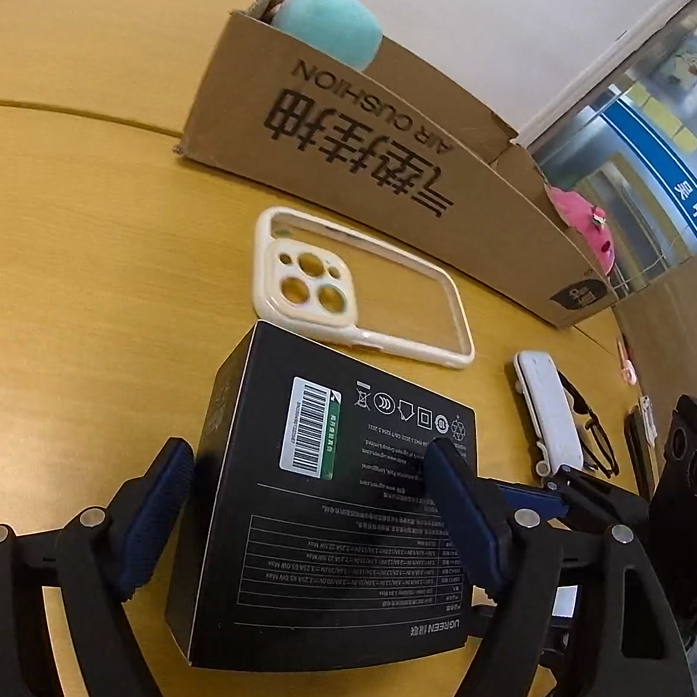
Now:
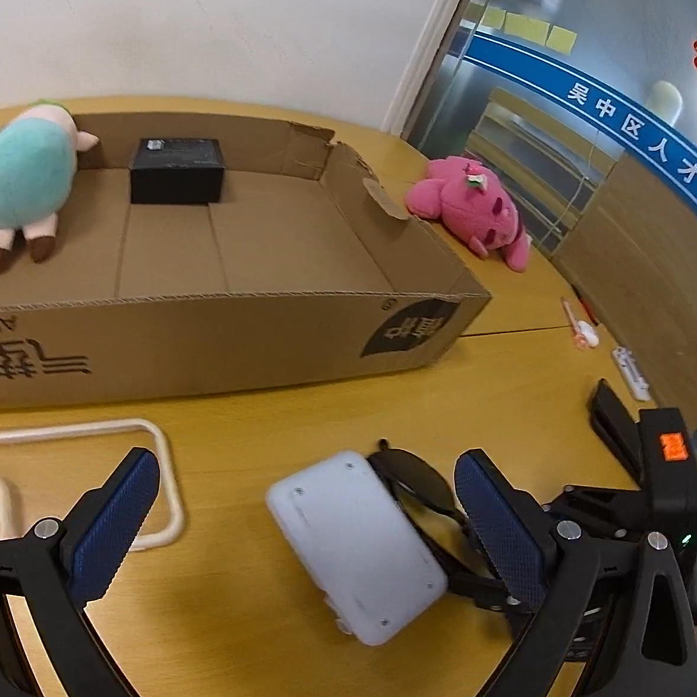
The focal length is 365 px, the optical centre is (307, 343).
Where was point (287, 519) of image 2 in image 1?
[526, 378]
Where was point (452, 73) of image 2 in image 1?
[585, 123]
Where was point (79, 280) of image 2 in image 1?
hidden
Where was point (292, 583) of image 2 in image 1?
[515, 429]
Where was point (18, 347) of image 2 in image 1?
[423, 167]
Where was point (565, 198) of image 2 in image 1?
[641, 265]
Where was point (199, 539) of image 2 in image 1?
[475, 374]
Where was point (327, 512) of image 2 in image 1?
[544, 382]
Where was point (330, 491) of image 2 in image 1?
[544, 370]
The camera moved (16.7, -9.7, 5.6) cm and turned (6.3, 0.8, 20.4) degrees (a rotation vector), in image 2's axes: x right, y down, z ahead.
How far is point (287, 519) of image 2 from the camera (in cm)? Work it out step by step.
Same point in image 1: (526, 378)
Lens distortion: too large to triangulate
Depth ≈ 17.2 cm
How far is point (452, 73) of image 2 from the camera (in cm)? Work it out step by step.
Same point in image 1: (585, 123)
Lens distortion: too large to triangulate
Depth ≈ 79.9 cm
